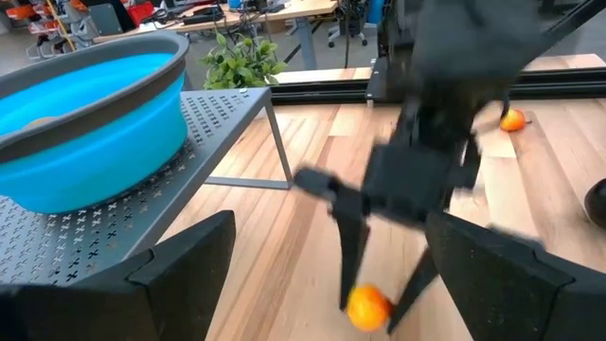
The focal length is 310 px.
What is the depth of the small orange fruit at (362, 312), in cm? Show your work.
Physical span ≈ 3.2 cm
Endpoints: (352, 323), (381, 293)
Span in pixels = √((381 − 352)² + (323 − 293)²) = 42 px
Depth = focal length × physical span / span in pixels = 310 × 3.2 / 42 = 23.6 cm
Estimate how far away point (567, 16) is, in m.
0.434
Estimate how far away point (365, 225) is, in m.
0.238
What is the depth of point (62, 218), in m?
0.226
